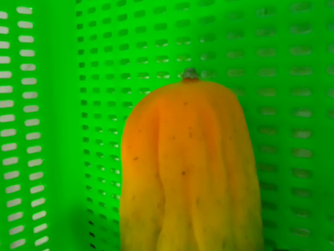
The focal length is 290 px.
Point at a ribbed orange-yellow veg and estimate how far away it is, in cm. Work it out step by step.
Location: (190, 185)
Edges: (119, 226), (261, 213)
Size in the image = √((261 - 119)² + (226 - 213)²) = 143 px
Actual size ≈ 4.4 cm
Distance = focal length · actual size / size in the image = 290 · 4.4 / 143 = 8.9 cm
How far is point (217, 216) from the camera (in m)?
0.081
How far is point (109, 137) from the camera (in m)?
0.157
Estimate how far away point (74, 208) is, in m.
0.178
